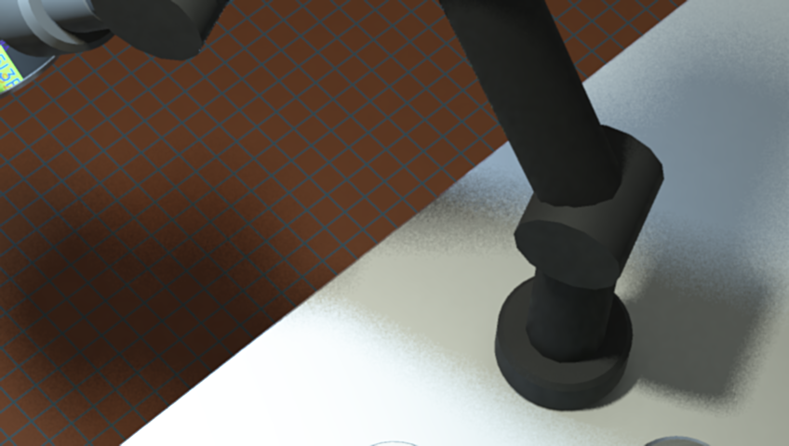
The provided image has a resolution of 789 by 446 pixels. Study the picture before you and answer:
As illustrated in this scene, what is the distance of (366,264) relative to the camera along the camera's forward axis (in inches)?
67.74

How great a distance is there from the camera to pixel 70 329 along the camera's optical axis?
250.4 centimetres

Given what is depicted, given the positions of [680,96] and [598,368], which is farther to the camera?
[680,96]

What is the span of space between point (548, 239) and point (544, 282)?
83 millimetres

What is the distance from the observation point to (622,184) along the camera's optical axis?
4.898 ft

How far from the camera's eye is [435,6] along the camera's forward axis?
8.907ft

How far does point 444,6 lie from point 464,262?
390 mm

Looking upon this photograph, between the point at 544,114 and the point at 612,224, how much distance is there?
10.0cm

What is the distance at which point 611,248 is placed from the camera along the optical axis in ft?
4.85

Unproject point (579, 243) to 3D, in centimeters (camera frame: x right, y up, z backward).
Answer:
(11.1, -1.3, -148.5)

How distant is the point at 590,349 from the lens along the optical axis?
1.64 meters

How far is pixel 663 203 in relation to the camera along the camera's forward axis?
1.75 m

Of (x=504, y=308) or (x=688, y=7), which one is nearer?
(x=504, y=308)

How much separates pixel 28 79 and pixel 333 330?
0.27 m

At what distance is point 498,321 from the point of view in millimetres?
1666

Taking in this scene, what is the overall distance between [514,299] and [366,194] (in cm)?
93.3

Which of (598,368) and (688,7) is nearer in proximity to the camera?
(598,368)

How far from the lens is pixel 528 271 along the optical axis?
172.2 cm

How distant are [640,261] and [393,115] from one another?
0.94 meters

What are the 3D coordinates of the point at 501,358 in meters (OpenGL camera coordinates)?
(0.072, -0.091, -1.662)

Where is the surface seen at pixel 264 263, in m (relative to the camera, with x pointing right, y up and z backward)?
(-0.134, -0.042, -2.549)
